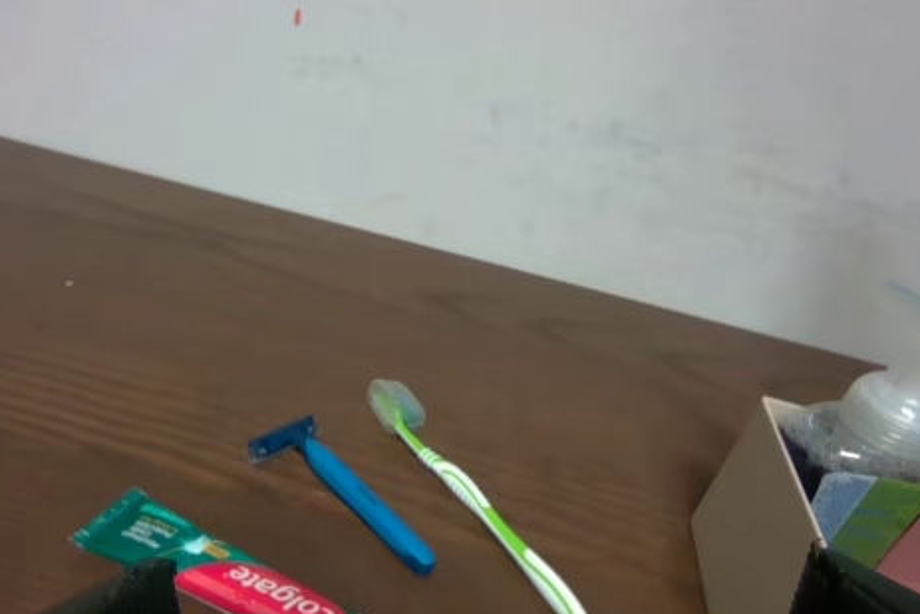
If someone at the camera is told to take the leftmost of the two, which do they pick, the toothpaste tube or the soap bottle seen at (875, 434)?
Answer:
The toothpaste tube
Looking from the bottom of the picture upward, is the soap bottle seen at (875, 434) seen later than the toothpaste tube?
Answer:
Yes
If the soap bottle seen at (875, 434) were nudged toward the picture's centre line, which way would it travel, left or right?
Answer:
Left
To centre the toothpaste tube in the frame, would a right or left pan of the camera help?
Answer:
Left
